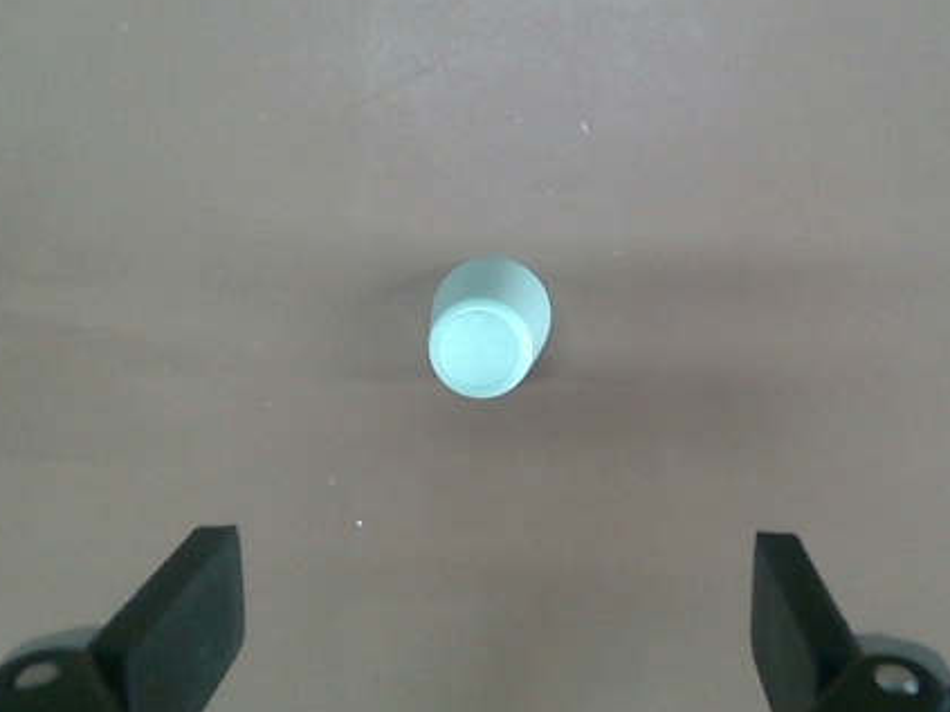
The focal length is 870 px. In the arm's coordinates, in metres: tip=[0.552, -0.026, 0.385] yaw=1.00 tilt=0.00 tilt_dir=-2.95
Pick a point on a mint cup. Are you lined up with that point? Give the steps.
Mint cup: at (492, 313)
Going straight down, the gripper lands at: (543, 262)
Gap right in the image ≈ -0.025 m
Gap up in the image ≈ -0.014 m
Image right, in the arm's axes = (cos(yaw), sin(yaw)) = (cos(1.00), sin(1.00)) = (0.540, 0.841)
Image up, in the arm's axes = (-sin(yaw), cos(yaw)) = (-0.841, 0.540)
Move = gap right × image right + gap up × image up = -0.025 × (0.540, 0.841) + (-0.014) × (-0.841, 0.540) = (-0.002, -0.029) m
New position = tip + move = (0.552, -0.026) + (-0.002, -0.029) = (0.550, -0.055) m
Length of the move = √((-0.002)² + (-0.029)²) = 0.029 m
Lined up (within 0.02 m)? 0.029 ≥ 0.02, so no
